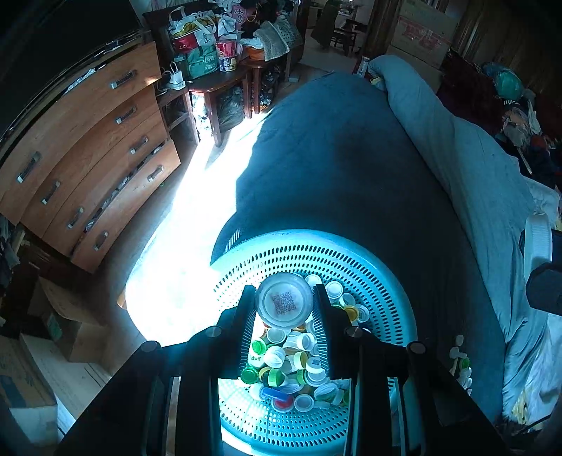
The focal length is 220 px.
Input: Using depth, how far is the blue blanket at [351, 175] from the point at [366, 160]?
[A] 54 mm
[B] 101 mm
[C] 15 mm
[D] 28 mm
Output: B
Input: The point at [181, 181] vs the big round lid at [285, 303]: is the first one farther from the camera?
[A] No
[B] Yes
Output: B
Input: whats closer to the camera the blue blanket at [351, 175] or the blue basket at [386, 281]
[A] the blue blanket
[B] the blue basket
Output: B
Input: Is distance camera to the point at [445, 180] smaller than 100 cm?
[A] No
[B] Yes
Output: B
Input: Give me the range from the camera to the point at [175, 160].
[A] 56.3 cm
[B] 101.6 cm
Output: B
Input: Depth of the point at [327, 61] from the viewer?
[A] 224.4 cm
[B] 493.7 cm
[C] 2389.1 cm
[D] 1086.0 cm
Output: A
